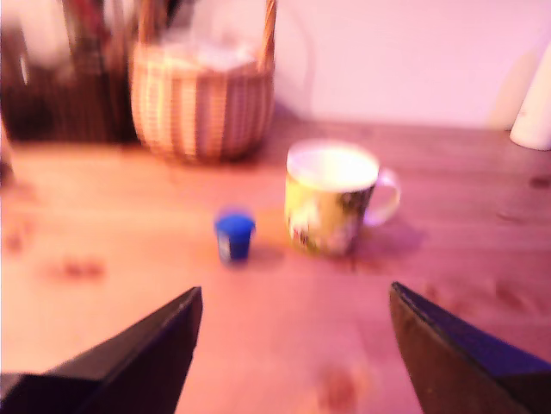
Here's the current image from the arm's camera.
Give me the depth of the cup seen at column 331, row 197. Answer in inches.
12.6 inches
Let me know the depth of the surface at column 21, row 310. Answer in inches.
11.1 inches
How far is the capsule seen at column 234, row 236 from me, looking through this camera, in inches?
12.4 inches
